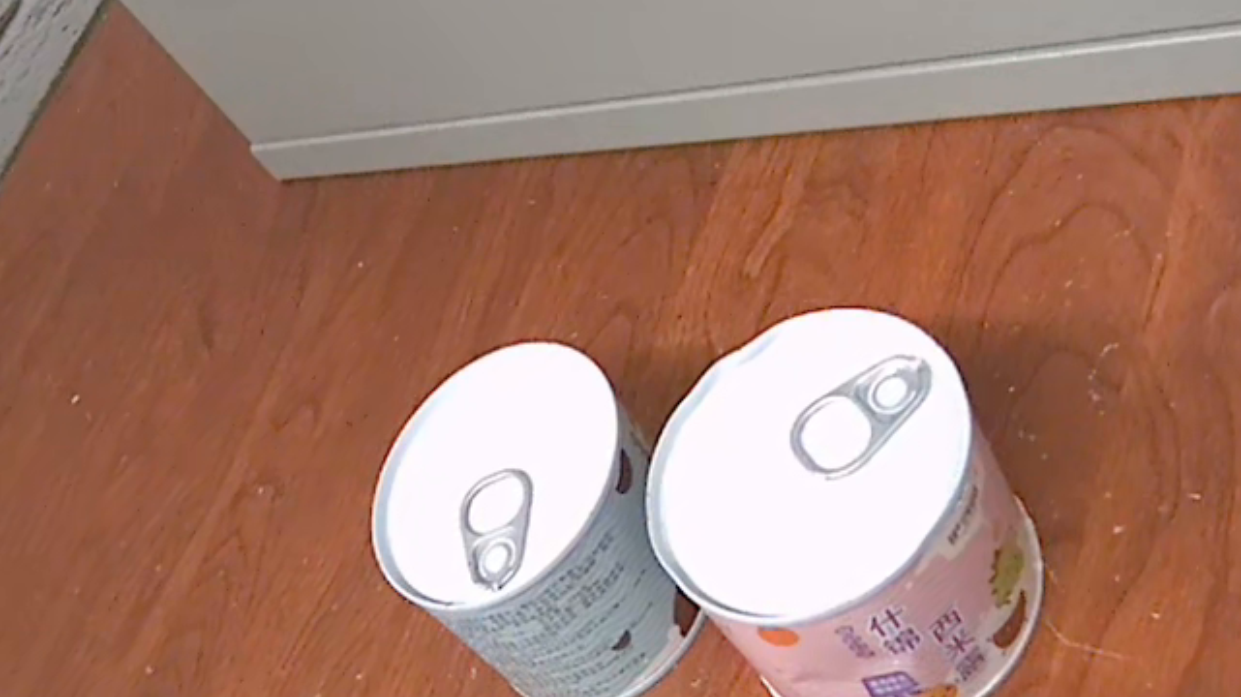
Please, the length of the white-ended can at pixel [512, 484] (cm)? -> 9.5 centimeters
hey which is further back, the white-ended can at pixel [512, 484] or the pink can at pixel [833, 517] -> the white-ended can
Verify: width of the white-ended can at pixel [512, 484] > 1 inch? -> yes
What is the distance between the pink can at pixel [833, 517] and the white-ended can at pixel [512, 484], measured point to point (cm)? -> 9.1 centimeters
